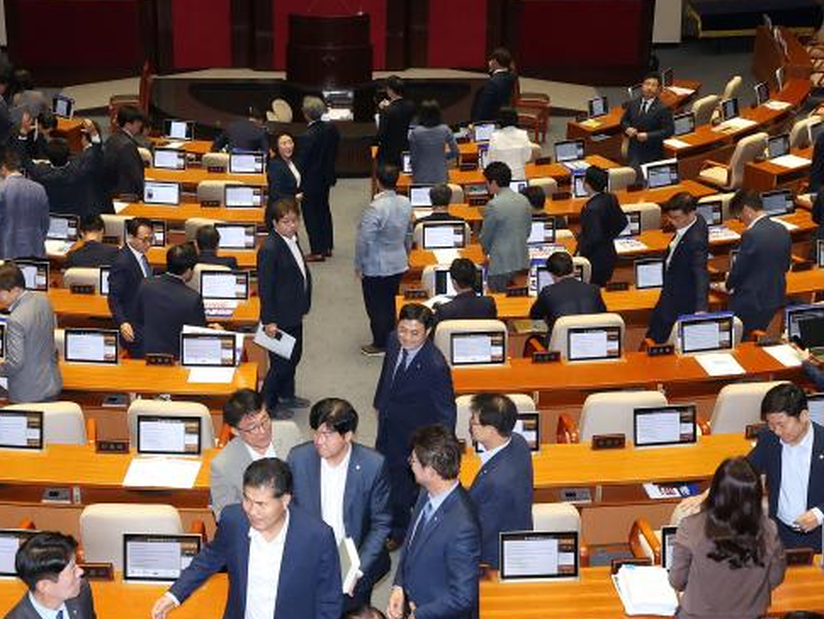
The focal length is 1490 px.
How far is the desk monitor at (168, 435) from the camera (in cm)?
680.5
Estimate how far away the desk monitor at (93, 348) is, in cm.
798.0
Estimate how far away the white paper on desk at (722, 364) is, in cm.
786.7
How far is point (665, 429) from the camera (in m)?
6.863
